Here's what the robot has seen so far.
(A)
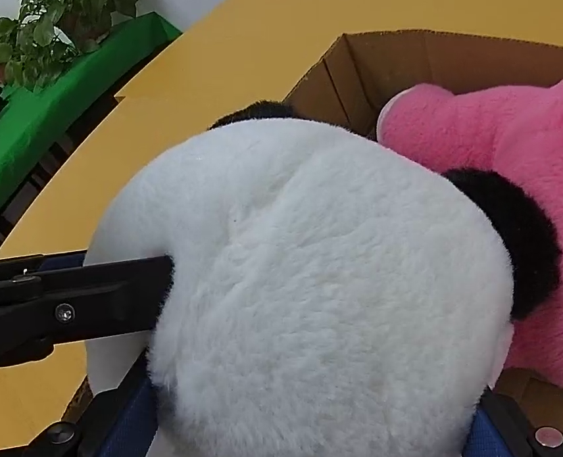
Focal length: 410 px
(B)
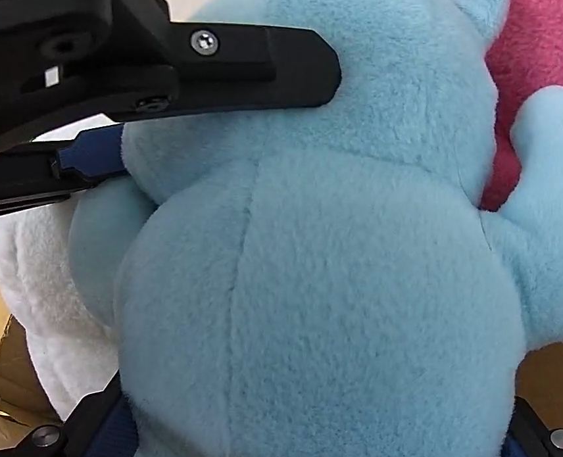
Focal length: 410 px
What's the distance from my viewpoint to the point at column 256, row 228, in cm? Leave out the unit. 7.5
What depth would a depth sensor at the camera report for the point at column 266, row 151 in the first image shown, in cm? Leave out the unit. 9.9
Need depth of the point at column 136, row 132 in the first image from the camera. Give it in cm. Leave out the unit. 47.8
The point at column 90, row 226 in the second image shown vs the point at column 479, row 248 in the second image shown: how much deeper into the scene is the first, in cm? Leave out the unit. 4.0
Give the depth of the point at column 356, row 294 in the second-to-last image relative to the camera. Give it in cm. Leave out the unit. 8.6
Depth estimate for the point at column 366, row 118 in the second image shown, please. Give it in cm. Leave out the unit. 7.8
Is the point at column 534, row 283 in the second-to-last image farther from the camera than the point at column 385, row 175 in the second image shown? yep
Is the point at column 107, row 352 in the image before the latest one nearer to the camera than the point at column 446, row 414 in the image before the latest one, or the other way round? point at column 446, row 414 in the image before the latest one
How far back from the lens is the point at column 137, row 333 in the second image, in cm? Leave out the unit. 8.3
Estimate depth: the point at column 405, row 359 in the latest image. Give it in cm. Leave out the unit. 6.6
